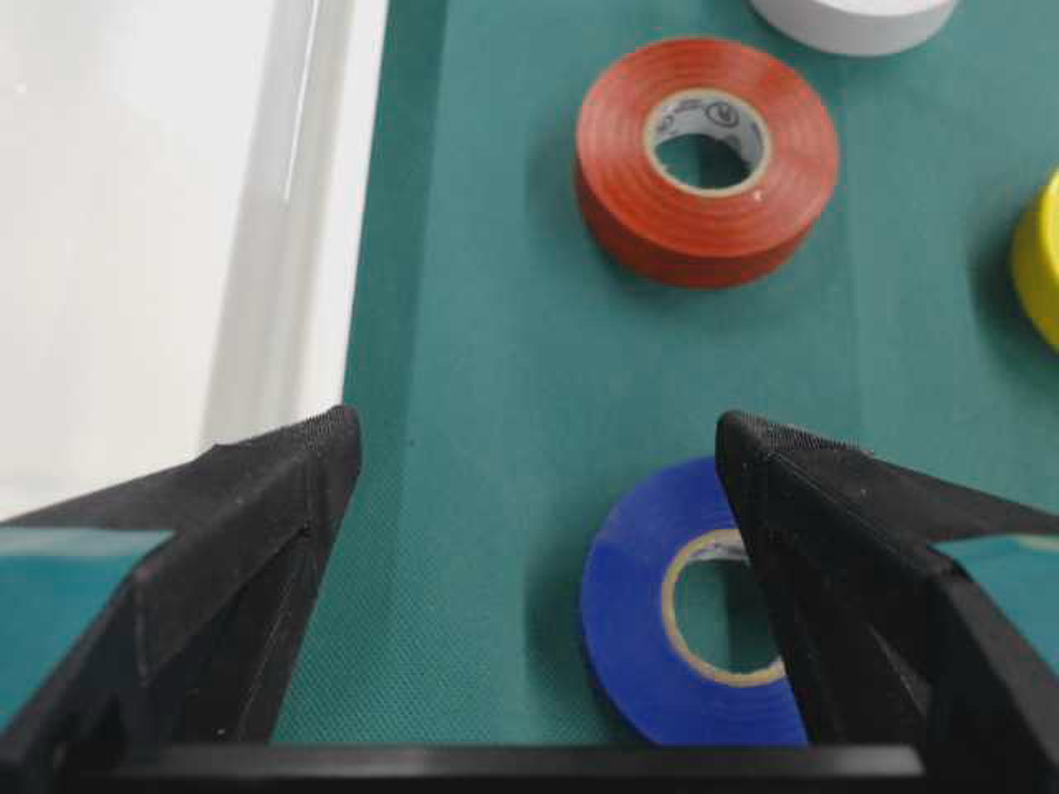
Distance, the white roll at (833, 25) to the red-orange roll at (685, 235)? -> about 9.6cm
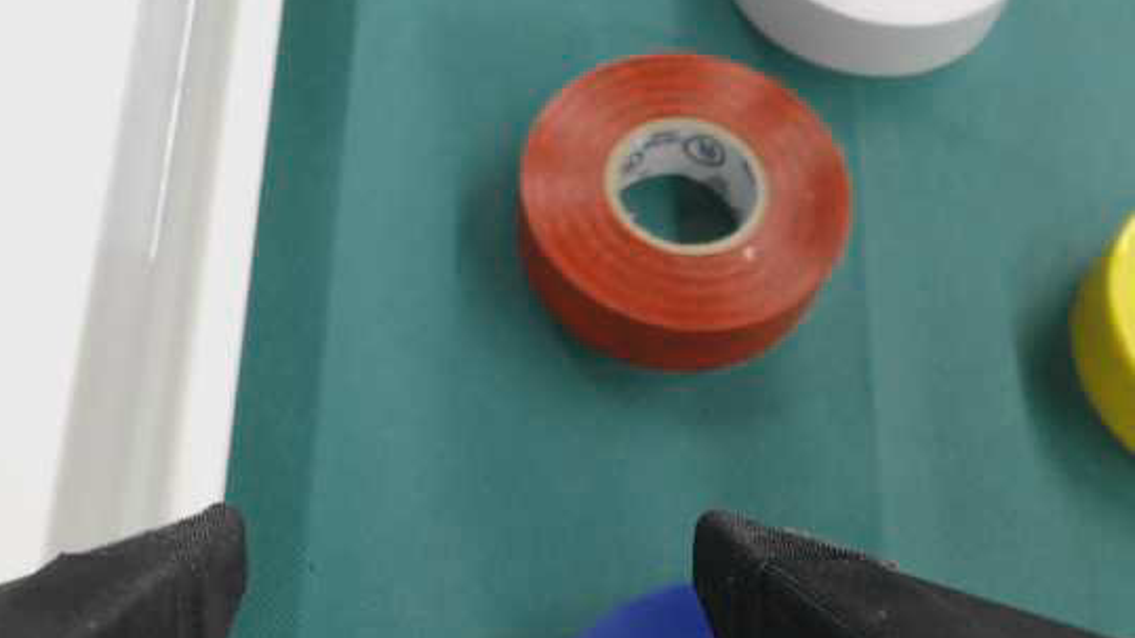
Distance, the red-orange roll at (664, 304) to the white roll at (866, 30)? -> about 9.6cm
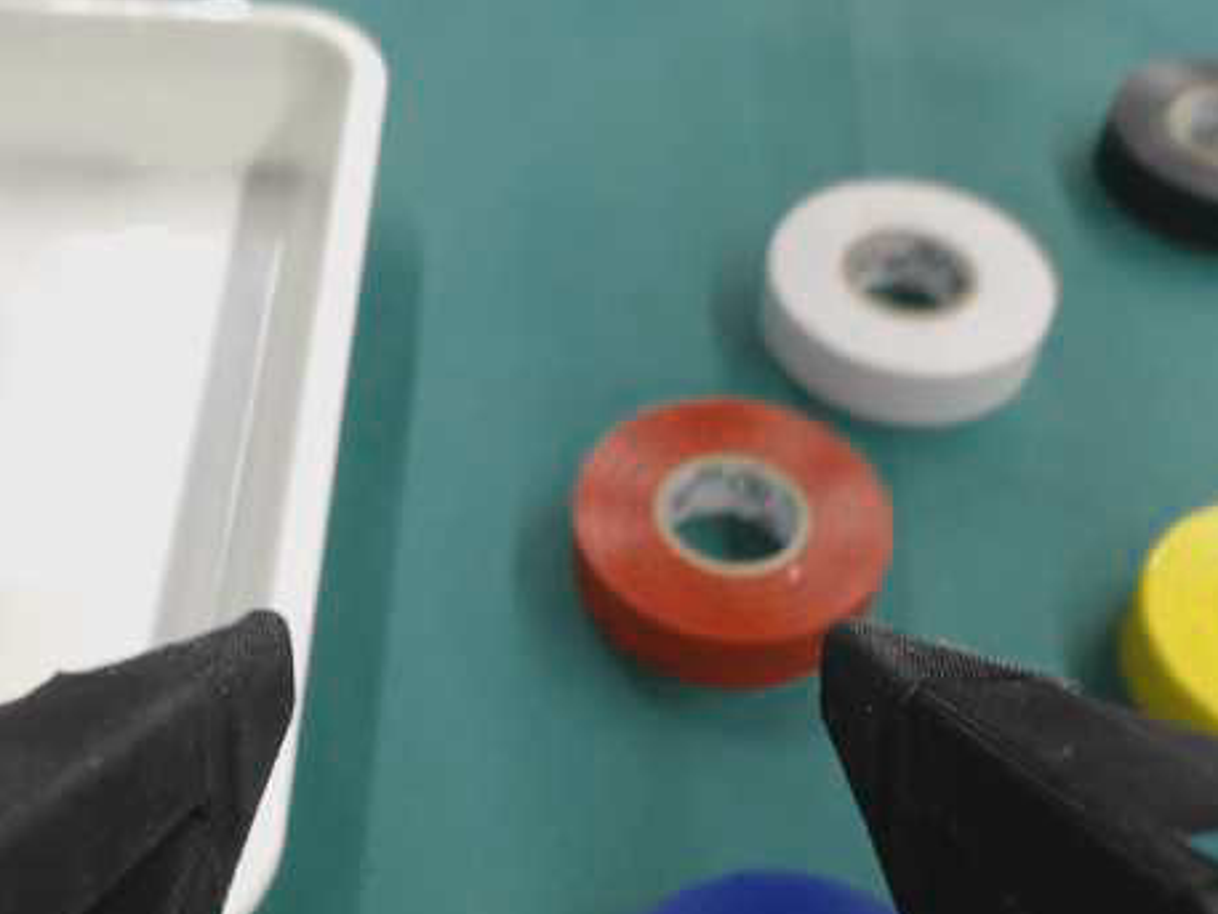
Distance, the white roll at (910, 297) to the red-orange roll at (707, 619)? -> about 14.6cm
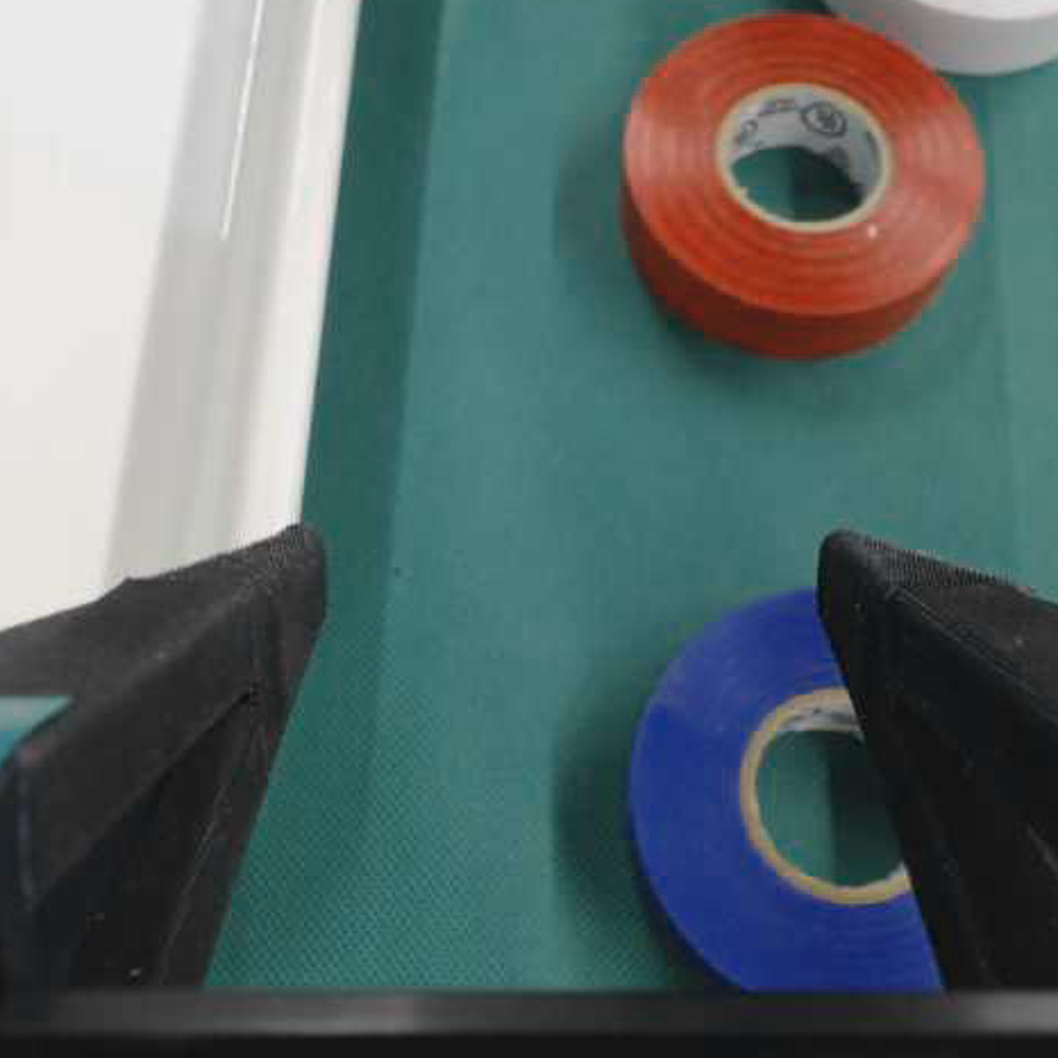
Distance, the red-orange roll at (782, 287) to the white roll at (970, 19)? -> about 8.6cm
